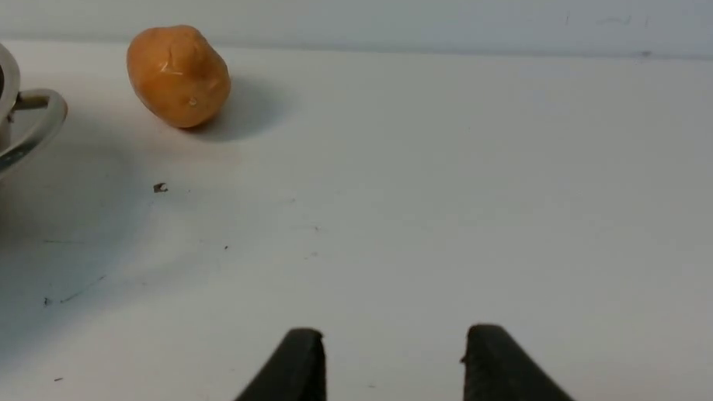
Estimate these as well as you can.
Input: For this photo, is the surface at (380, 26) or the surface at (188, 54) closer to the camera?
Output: surface at (188, 54)
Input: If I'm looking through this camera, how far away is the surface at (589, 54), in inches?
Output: 21.8
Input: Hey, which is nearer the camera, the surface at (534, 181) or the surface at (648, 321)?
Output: surface at (648, 321)
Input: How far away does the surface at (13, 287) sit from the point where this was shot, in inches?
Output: 14.1
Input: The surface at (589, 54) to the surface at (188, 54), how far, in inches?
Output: 12.3
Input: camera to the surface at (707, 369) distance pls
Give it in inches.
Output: 12.2
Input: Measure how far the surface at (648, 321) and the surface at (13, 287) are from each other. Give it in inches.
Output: 12.2
